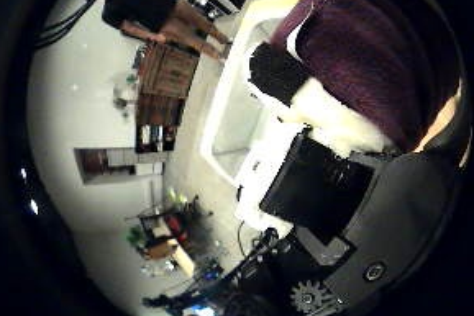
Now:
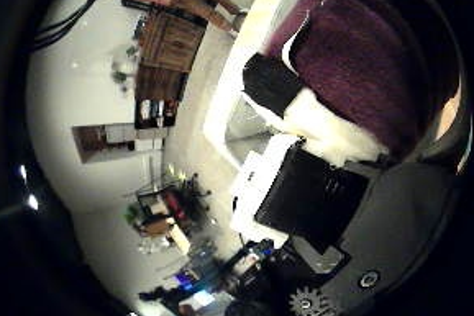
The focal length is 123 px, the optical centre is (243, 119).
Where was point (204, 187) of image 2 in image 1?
[205, 209]
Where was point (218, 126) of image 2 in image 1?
[212, 147]
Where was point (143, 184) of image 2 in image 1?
[145, 207]
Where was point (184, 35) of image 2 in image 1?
[180, 64]
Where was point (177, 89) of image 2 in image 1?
[176, 114]
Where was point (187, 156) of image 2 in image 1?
[188, 179]
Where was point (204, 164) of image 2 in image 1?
[204, 186]
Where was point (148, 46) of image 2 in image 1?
[147, 75]
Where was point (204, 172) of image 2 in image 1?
[205, 194]
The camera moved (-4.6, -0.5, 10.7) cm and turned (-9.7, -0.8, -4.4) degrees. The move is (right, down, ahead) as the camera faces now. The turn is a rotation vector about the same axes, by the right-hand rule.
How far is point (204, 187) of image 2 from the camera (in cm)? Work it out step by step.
Same point in image 1: (205, 209)
Lens distortion: too large to triangulate
Depth ≈ 187.7 cm
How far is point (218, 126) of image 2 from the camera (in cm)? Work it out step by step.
Same point in image 1: (212, 147)
Lens distortion: small
With the camera's turn undone = (212, 147) rotated by (9.7, 0.8, 4.4) degrees = (213, 123)
Parallax in x = 213 − 218 = -5 px, too small to triangulate
Depth ≈ 41.6 cm
